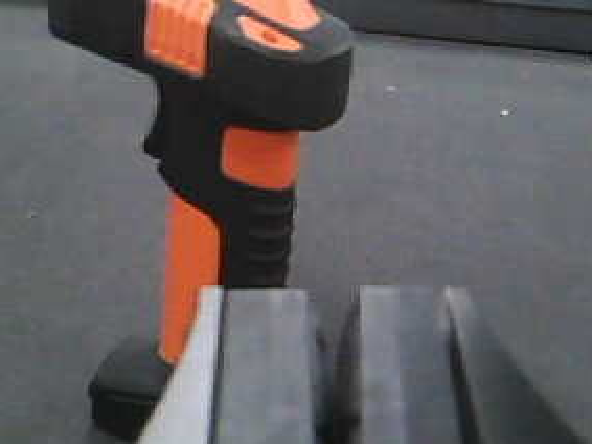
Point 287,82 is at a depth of 0.327 meters.
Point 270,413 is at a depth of 0.099 meters.
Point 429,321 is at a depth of 0.113 meters.
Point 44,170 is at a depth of 0.625 meters.
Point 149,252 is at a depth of 0.540 meters.
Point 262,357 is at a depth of 0.107 meters.
